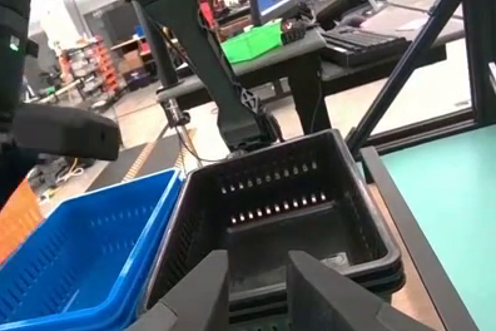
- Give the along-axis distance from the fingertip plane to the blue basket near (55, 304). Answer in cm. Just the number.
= 16.2
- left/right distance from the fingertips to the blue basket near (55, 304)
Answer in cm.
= 13.6 to the left
